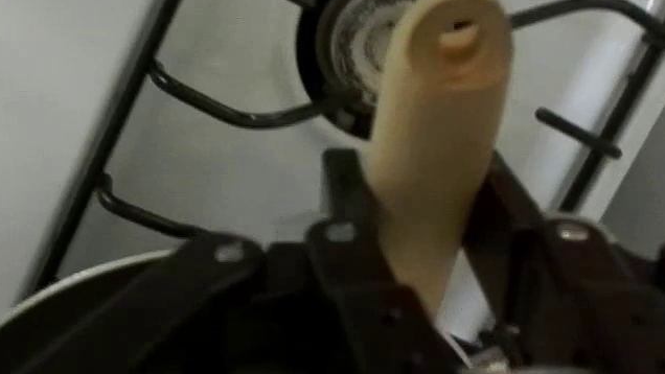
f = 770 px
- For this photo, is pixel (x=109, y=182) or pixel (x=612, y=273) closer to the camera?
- Of pixel (x=109, y=182) and pixel (x=612, y=273), the lower depth value goes to pixel (x=612, y=273).
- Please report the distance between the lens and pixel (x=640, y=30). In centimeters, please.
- Pixel (x=640, y=30) is at a depth of 39.1 centimeters.
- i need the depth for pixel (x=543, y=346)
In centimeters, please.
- The camera is separated from pixel (x=543, y=346) by 13.2 centimeters.
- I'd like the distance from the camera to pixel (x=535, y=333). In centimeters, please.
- Relative to the camera, pixel (x=535, y=333) sits at a depth of 13.7 centimeters.
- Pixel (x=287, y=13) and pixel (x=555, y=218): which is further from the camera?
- Between pixel (x=287, y=13) and pixel (x=555, y=218), the object deeper in the scene is pixel (x=287, y=13).
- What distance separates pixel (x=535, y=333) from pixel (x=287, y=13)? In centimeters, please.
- Measured in 3D, the distance from pixel (x=535, y=333) to pixel (x=287, y=13) is 25.7 centimeters.
